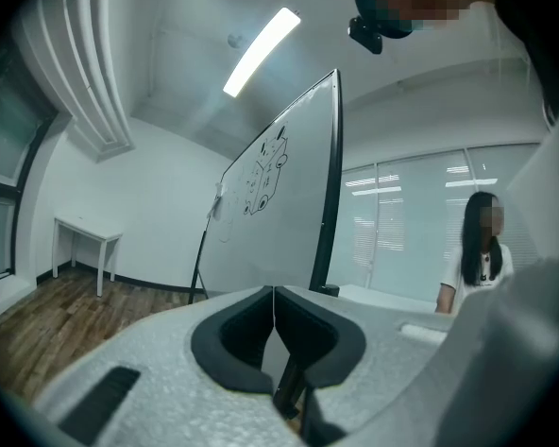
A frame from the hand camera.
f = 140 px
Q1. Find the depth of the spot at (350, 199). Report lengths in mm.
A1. about 1803 millimetres

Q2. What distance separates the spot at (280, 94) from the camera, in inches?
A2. about 72.0 inches

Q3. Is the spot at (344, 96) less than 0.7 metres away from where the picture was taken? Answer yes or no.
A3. no

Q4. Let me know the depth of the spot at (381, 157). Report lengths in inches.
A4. about 62.2 inches

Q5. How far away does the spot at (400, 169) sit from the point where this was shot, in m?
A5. about 1.370 metres

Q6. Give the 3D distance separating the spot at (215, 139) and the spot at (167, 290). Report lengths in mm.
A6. about 2874 millimetres

